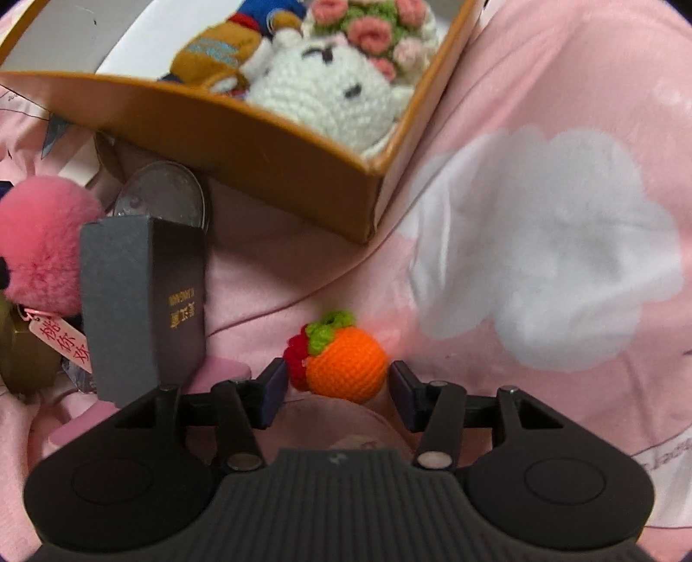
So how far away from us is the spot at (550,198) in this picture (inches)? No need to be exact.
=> 4
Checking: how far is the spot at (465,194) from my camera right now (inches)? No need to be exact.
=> 6
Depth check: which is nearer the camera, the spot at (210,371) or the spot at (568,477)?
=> spot at (568,477)
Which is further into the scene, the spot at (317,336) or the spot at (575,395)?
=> spot at (317,336)
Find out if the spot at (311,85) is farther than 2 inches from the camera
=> yes
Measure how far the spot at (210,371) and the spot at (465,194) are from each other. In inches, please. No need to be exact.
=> 6
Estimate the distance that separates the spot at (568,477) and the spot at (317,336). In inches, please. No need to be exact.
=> 4
